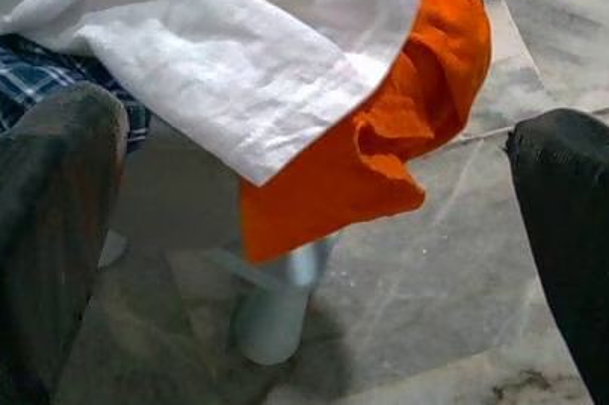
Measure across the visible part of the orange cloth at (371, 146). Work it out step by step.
True span ≈ 16.3 cm
Edges: (277, 256), (486, 15)
Span in pixels = sqrt((486 - 277)^2 + (256 - 15)^2) = 319 px
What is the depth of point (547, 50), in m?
1.103
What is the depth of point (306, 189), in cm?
29.4
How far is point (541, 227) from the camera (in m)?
0.092
